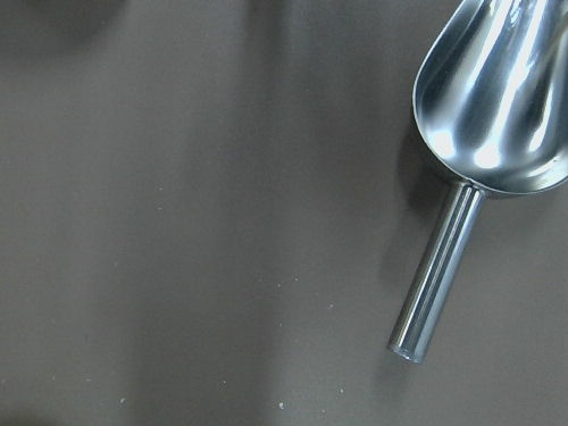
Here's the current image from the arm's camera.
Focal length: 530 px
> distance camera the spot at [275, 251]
32.3 cm
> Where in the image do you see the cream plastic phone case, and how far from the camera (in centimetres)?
cream plastic phone case not visible
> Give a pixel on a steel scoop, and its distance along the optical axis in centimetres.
[498, 111], 29.4 cm
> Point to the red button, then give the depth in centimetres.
red button not found
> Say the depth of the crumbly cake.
not found
